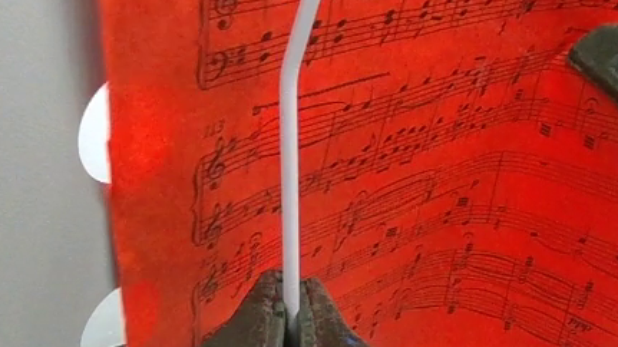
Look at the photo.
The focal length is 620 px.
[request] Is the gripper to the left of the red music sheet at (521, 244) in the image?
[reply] yes
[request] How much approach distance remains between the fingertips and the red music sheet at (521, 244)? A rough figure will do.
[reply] 0.05 m
